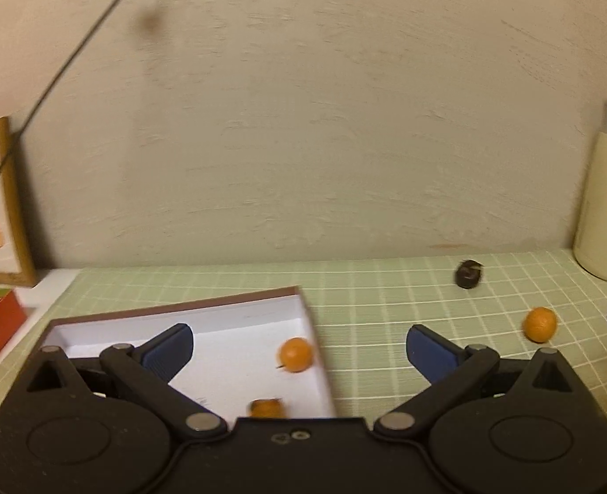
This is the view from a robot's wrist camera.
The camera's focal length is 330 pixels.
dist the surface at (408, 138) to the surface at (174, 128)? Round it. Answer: Close to 13 inches.
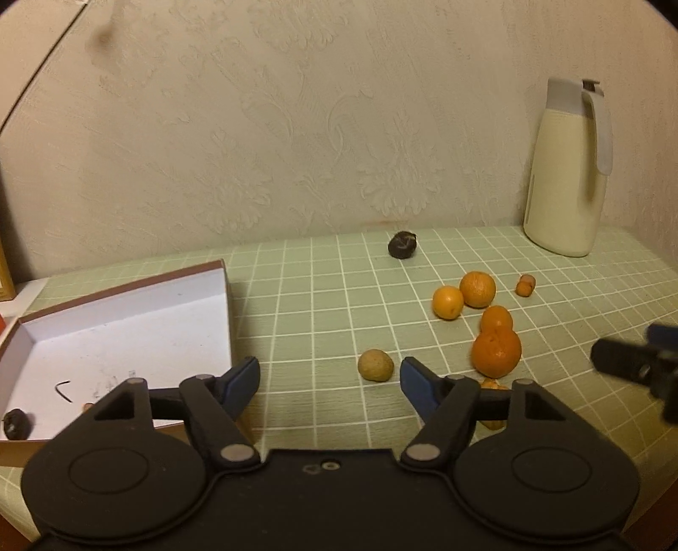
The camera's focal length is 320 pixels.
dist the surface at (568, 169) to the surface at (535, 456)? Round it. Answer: Close to 17 inches.
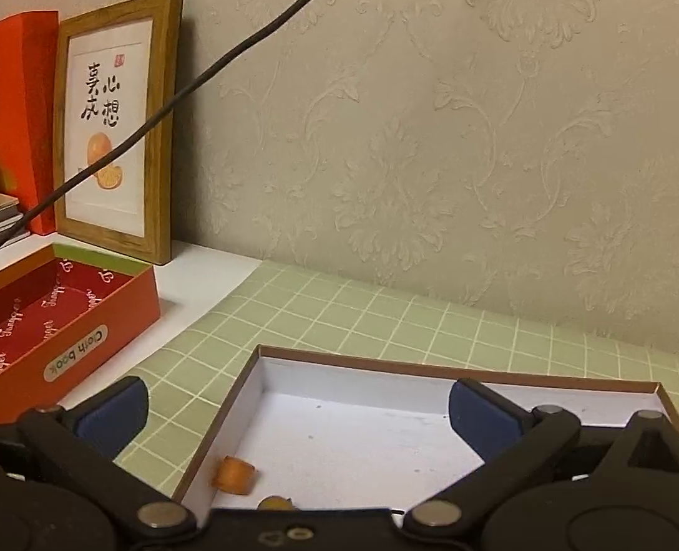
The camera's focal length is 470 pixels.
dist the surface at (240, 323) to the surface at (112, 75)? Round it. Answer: Close to 15 inches.
